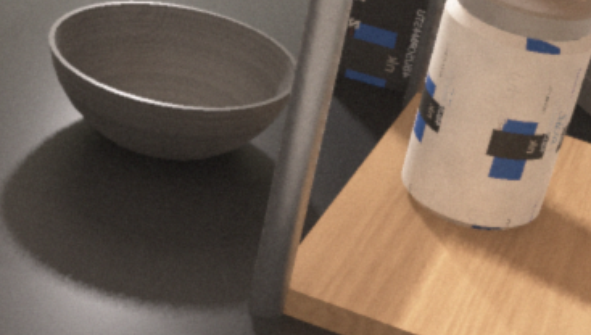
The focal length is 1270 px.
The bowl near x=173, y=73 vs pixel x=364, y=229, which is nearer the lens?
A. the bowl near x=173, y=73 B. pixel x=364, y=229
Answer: B. pixel x=364, y=229
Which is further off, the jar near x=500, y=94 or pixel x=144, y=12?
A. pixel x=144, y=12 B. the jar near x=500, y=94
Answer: A. pixel x=144, y=12
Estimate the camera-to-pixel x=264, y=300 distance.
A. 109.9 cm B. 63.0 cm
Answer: B. 63.0 cm
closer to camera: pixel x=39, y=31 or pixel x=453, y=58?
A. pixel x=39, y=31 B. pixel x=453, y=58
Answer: B. pixel x=453, y=58
